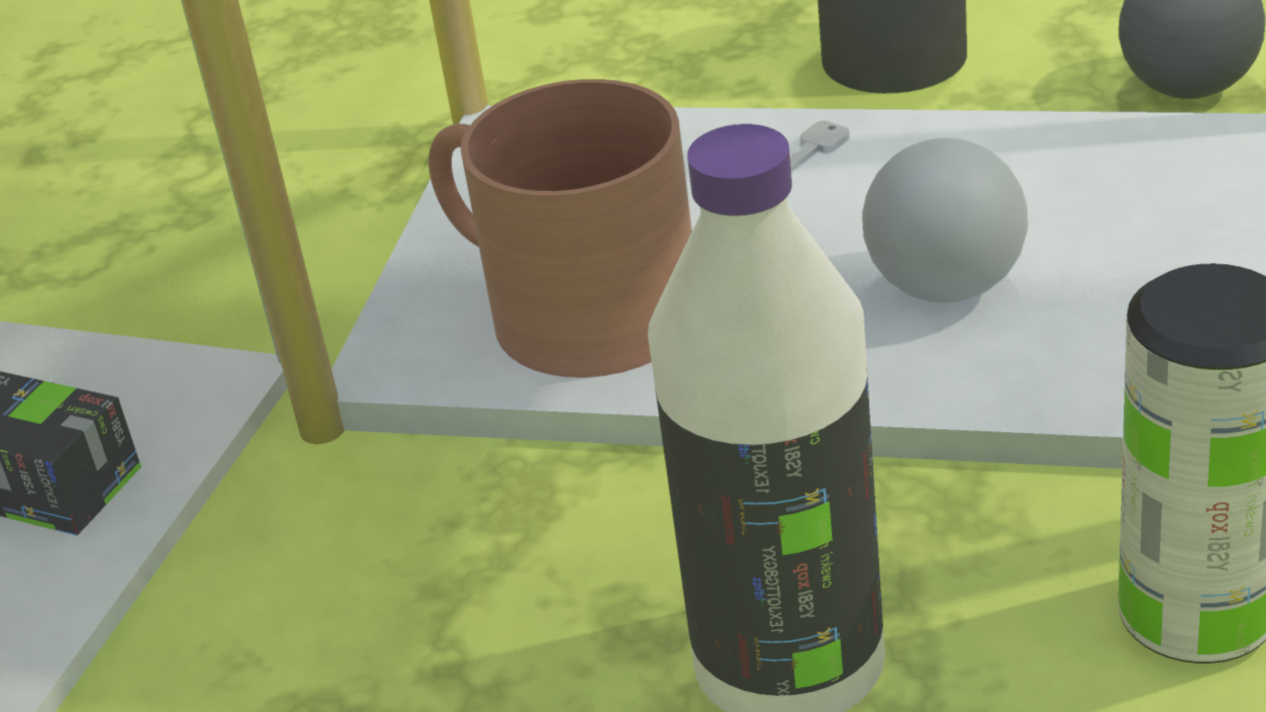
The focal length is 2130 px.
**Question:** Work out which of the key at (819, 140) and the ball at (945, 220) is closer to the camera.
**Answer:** the ball

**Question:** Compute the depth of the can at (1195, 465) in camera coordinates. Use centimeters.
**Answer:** Its depth is about 66.7 cm.

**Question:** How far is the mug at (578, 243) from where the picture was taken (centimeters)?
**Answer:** Somewhere near 82.5 cm.

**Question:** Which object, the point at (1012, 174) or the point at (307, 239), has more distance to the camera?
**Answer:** It's the point at (307, 239).

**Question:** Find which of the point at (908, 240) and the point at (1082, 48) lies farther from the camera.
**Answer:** It would be the point at (1082, 48).

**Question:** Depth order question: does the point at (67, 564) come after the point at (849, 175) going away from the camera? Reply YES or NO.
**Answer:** NO

